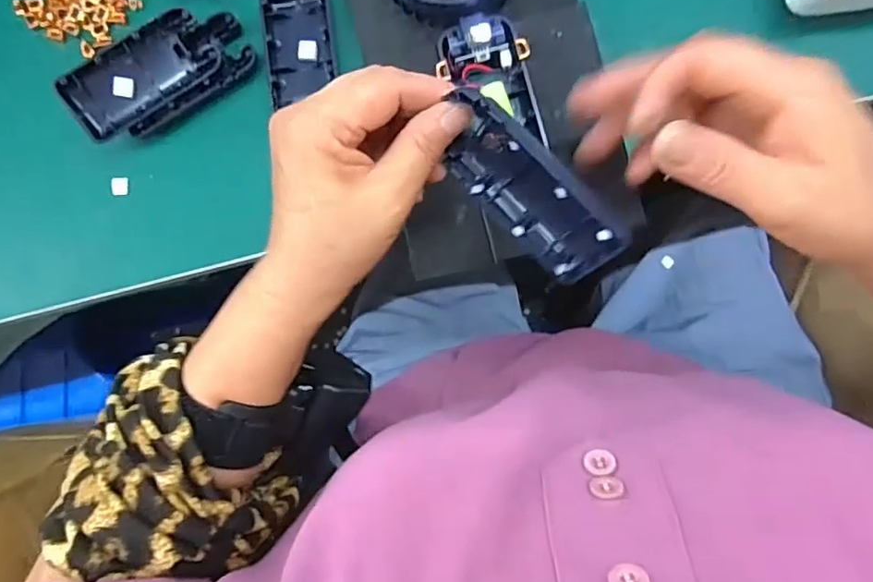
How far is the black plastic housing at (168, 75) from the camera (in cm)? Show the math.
Edges: (80, 123), (241, 26)
Physical size ~ 11.8 cm
Size in the image = sqrt((241 - 80)**2 + (123 - 26)**2) = 188 px
Focal length ~ 570 px
Depth = focal length * physical size / size in the image = 570 * 11.8 / 188 = 35.8 cm
